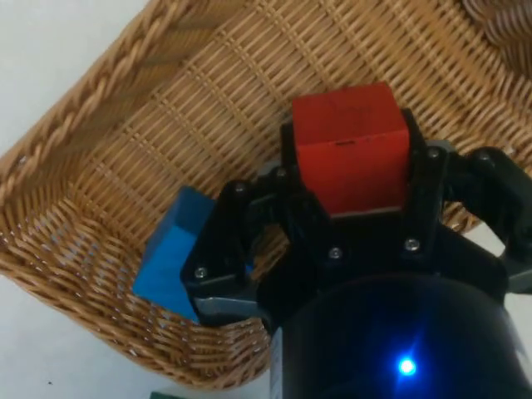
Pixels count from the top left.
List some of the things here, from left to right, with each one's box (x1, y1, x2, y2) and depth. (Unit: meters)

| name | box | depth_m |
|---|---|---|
| brown wicker basket | [0, 0, 532, 389] | 0.281 |
| blue block | [132, 187, 214, 321] | 0.272 |

